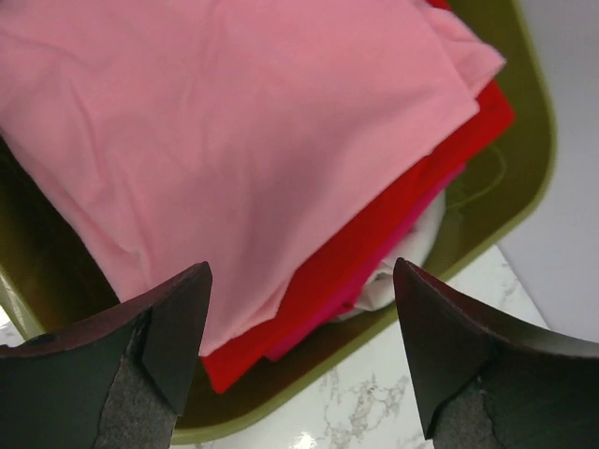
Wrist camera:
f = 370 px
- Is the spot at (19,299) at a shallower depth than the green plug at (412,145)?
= not in this picture
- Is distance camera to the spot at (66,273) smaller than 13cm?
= no
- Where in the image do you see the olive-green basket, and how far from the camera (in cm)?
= (527,112), 30cm
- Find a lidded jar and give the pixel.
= no lidded jar visible
